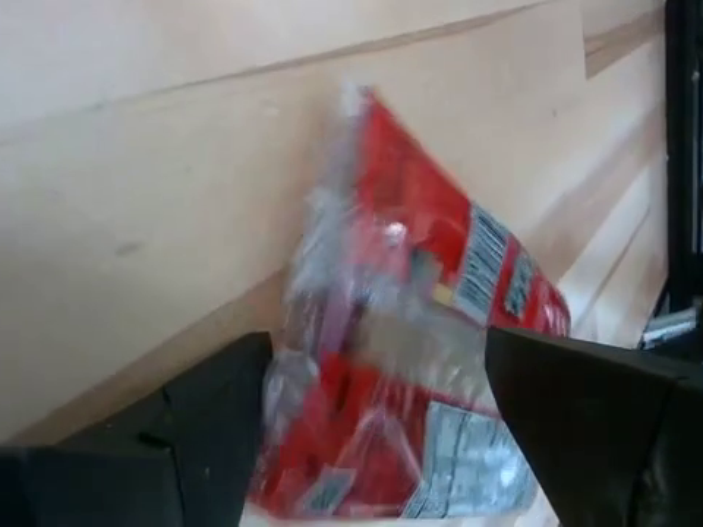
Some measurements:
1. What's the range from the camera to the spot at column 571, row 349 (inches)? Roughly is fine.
3 inches
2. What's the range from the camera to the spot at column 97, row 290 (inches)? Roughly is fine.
3 inches
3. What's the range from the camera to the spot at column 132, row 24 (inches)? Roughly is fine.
3 inches
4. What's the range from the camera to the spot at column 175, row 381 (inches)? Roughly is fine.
3 inches
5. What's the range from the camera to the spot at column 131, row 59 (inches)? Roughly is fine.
3 inches
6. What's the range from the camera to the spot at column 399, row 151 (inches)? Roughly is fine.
5 inches
